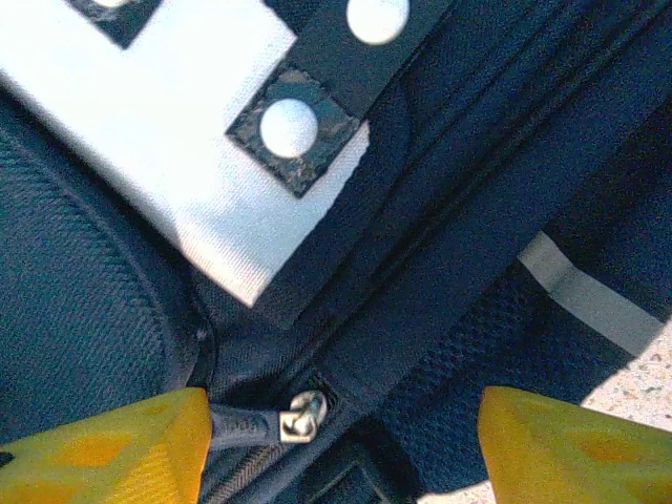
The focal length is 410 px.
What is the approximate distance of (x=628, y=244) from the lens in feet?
0.327

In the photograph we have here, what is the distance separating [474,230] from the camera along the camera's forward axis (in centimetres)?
10.8

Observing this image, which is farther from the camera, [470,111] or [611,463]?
[470,111]

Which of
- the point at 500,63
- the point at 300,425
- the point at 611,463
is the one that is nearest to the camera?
the point at 611,463

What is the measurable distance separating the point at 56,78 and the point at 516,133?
0.393 ft

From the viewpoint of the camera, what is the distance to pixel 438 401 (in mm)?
120

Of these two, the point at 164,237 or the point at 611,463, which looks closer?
the point at 611,463

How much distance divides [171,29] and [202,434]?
0.319 ft

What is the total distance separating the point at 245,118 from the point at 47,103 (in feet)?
0.180

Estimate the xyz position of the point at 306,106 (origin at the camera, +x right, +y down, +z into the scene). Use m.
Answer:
(-0.008, -0.036, 0.099)

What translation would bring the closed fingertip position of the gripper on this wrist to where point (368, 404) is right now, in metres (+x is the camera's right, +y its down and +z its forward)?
(0.007, 0.008, 0.026)

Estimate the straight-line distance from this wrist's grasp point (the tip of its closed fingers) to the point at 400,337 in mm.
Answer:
30

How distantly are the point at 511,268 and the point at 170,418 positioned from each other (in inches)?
3.68

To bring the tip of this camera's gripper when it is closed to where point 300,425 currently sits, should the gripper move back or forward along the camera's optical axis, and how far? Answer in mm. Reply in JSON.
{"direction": "forward", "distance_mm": 26}

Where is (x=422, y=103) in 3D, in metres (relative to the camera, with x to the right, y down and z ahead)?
(0.021, -0.037, 0.099)

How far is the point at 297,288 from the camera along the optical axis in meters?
0.106

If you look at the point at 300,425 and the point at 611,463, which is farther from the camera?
the point at 300,425

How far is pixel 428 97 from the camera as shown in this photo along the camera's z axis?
0.099m

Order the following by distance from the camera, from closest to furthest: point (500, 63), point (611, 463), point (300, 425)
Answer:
point (611, 463) → point (500, 63) → point (300, 425)

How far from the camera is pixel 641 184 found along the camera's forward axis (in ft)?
0.339

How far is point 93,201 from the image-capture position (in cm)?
10.2

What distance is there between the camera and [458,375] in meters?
0.118

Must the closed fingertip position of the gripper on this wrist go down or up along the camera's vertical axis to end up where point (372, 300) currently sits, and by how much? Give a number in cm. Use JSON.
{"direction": "up", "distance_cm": 2.2}

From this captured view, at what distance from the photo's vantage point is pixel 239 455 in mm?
128

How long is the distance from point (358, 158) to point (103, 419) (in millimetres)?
77

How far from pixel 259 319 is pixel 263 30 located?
0.075 meters

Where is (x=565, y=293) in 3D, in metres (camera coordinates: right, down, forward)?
(0.060, 0.010, 0.108)
